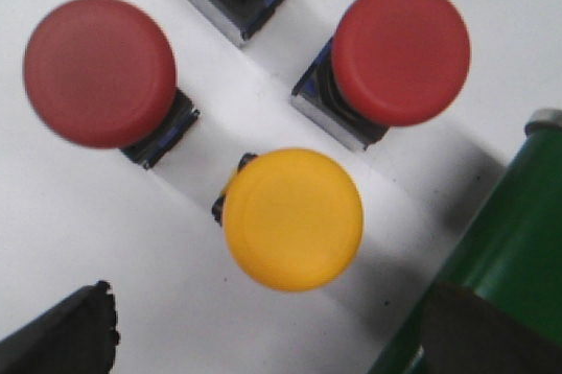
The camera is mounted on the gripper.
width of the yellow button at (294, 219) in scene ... 3.9 centimeters
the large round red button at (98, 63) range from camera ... 13.3 centimeters
